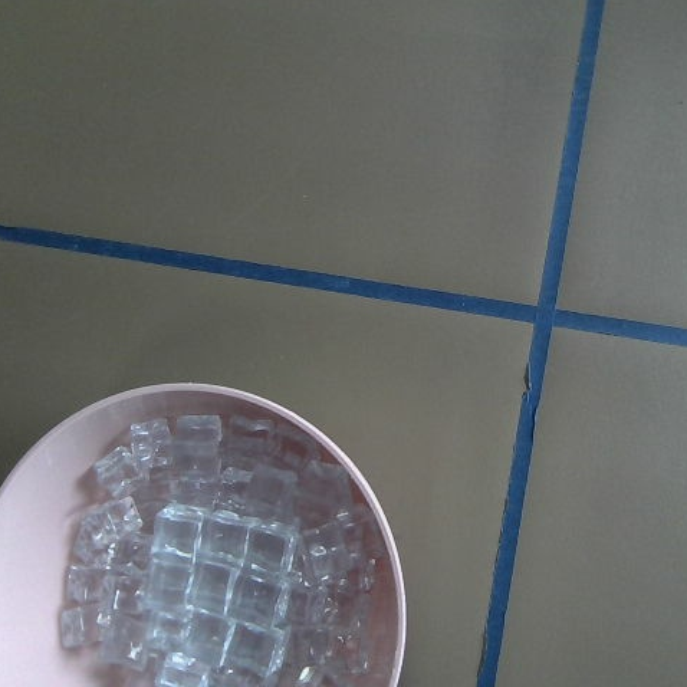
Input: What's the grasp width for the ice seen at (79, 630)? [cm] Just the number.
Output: 2.0
